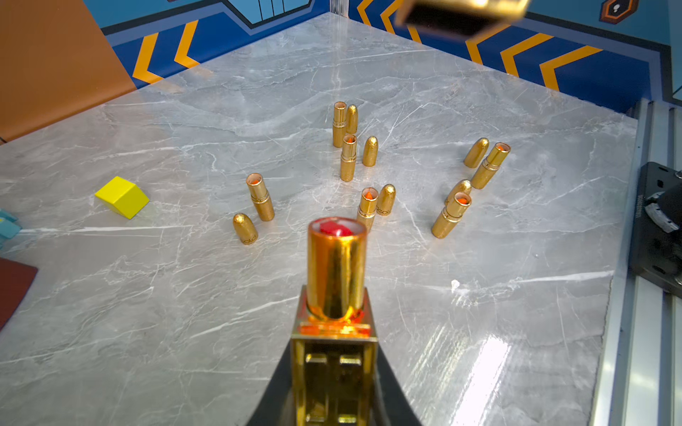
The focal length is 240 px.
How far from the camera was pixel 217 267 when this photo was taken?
24.7cm

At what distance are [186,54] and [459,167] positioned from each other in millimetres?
570

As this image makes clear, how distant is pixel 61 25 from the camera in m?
0.36

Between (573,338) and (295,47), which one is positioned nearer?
(573,338)

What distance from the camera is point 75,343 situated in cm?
20.6

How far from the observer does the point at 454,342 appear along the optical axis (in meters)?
0.21

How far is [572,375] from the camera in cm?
20.1

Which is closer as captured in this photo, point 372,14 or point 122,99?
point 122,99

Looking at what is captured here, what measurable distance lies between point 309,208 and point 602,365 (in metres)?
0.30

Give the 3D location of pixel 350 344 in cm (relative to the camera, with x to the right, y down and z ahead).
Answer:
(0.5, 3.6, 6.6)

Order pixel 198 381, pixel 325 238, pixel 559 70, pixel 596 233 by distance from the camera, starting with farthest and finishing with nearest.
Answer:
1. pixel 559 70
2. pixel 596 233
3. pixel 198 381
4. pixel 325 238

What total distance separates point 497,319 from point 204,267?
0.954 ft

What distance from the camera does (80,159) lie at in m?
0.33

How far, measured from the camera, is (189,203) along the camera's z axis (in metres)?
0.29

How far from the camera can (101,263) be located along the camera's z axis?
247 mm

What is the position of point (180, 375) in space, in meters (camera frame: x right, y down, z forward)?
(-0.125, 0.128, 0.195)

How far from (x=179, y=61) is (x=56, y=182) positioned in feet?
1.06

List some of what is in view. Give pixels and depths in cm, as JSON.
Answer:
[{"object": "lipstick", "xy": [336, 272], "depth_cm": 6.7}]
